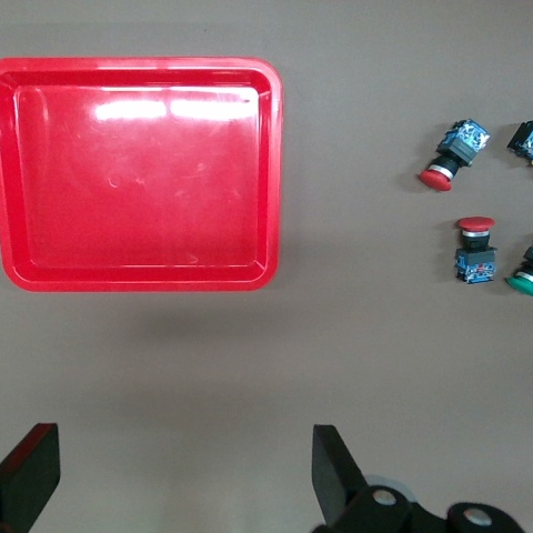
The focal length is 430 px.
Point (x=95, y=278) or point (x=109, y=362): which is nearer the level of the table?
point (x=109, y=362)
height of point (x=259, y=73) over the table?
2.3 cm
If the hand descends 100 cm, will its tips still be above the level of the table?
no
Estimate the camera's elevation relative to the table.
53.4 cm
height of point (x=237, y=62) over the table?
2.3 cm
